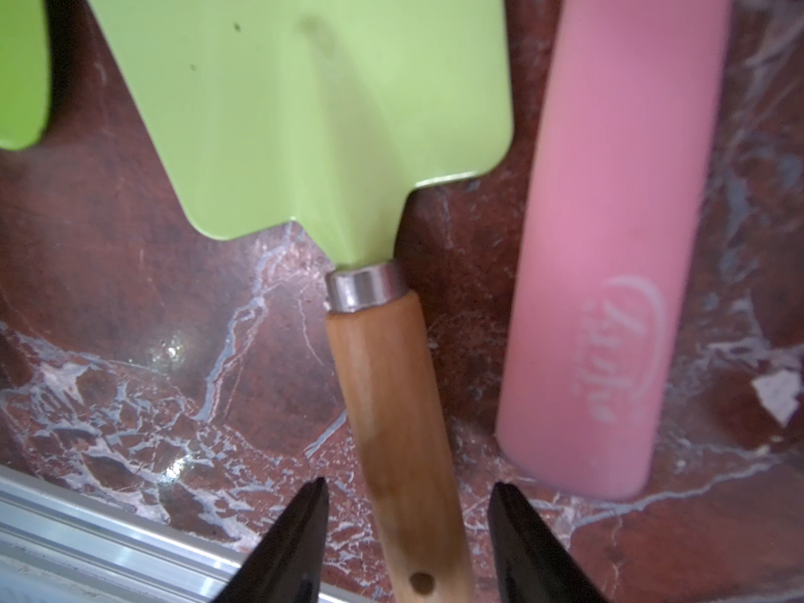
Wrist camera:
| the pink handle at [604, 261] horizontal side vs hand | right |
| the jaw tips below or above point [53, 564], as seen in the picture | above |
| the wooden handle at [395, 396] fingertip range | 38 millimeters |
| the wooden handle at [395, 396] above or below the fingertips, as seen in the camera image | above |
